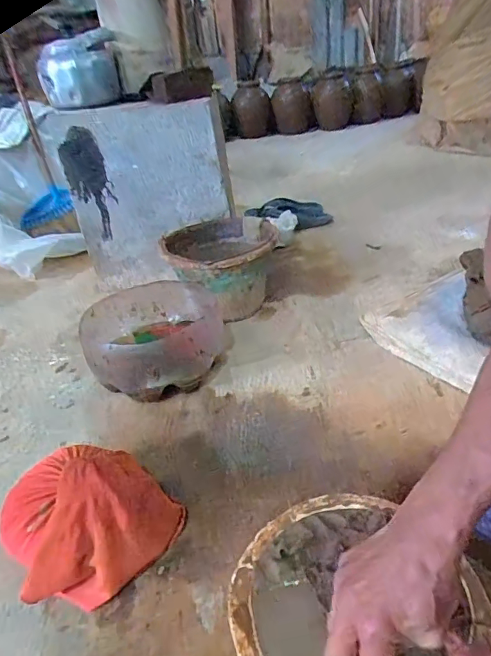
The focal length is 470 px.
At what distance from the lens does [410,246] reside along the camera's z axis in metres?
1.240

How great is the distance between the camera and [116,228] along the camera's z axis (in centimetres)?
114.7

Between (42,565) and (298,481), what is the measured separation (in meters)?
0.319

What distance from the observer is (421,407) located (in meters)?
0.707

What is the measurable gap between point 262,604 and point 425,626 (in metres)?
0.238

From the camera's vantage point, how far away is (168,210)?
1128 mm

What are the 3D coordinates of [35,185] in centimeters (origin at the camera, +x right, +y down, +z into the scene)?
(-66.0, -44.8, 150.3)

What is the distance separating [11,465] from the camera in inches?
28.35

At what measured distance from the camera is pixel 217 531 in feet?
1.868

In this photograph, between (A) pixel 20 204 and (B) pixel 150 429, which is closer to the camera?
(B) pixel 150 429

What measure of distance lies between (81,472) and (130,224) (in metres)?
0.742

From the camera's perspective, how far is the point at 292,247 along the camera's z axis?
1.278 meters

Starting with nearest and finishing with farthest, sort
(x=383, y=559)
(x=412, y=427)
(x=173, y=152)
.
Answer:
(x=383, y=559) < (x=412, y=427) < (x=173, y=152)

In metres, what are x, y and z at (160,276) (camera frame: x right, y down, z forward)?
(-0.220, -0.133, 1.221)

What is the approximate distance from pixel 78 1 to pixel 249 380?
110.2 centimetres

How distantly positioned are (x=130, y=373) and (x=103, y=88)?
0.693 metres

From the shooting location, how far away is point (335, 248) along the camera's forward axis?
132.3 cm

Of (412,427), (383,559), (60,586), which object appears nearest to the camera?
(383,559)

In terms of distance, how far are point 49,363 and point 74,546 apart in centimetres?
51.8

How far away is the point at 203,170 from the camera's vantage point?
105.7 centimetres

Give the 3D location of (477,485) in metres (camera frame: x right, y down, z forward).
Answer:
(0.177, 0.120, 0.346)

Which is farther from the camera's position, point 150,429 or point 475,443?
point 150,429

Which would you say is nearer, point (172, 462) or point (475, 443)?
point (475, 443)
